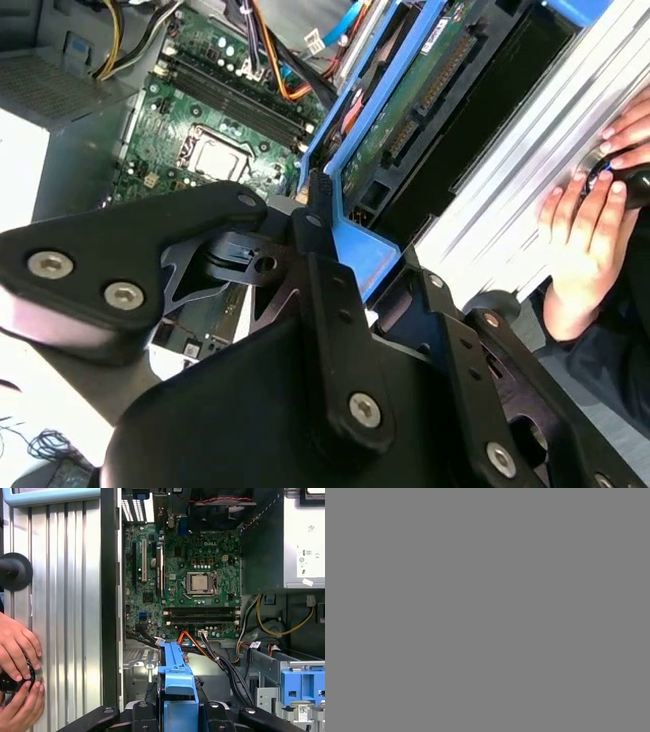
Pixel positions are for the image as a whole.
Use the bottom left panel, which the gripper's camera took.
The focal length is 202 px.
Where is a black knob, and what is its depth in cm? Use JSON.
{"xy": [14, 572], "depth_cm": 41.7}
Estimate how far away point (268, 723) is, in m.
0.096
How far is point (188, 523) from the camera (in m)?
0.350
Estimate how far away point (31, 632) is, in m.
0.431
